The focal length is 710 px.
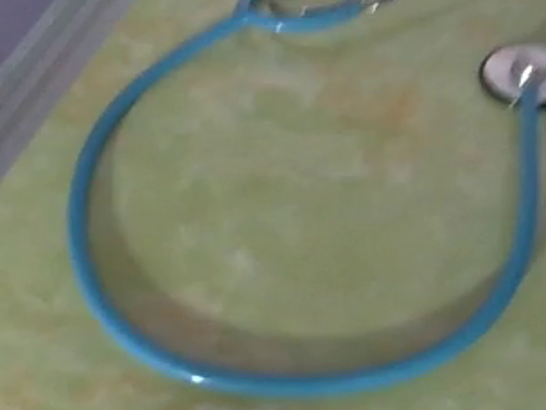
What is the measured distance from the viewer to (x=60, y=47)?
44.1 cm

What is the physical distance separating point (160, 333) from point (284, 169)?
10.4 cm

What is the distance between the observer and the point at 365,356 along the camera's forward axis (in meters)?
0.279

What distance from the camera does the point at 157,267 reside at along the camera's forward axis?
308mm

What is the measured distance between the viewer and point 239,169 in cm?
34.5

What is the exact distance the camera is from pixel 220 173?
13.54 inches

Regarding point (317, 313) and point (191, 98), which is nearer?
point (317, 313)

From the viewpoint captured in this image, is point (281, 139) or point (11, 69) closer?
point (281, 139)

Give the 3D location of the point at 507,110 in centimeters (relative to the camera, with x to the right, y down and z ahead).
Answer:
(11.3, -4.5, 36.9)

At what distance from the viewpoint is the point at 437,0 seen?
0.427m

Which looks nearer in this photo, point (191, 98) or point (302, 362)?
point (302, 362)

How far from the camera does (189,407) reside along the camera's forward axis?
10.41 inches

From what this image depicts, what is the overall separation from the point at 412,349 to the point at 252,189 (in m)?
0.106

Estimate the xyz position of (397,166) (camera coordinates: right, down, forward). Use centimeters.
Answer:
(5.7, -1.7, 34.5)

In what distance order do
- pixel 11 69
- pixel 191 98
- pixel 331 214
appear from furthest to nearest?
pixel 11 69, pixel 191 98, pixel 331 214

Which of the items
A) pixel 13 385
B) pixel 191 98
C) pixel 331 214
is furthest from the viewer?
pixel 191 98

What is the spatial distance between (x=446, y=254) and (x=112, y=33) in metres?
0.234

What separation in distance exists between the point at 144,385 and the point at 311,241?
9.8 centimetres

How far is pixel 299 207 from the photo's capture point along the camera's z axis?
12.96 inches

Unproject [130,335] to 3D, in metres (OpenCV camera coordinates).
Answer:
(-0.058, 0.052, 0.277)

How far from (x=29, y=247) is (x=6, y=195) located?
3.8cm

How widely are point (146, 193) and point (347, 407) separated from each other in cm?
14.0

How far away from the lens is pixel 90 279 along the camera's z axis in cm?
29.6
